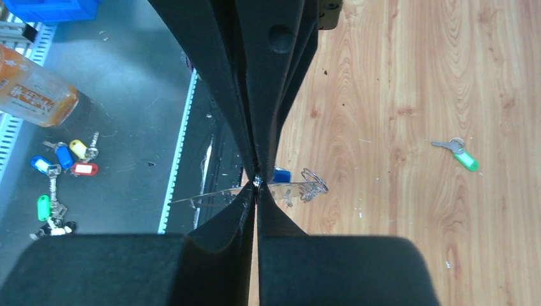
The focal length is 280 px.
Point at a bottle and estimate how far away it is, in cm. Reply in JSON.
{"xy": [38, 97], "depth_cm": 47.2}
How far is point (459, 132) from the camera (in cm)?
48.6
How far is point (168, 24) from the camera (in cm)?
8.2
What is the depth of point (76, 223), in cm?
49.6
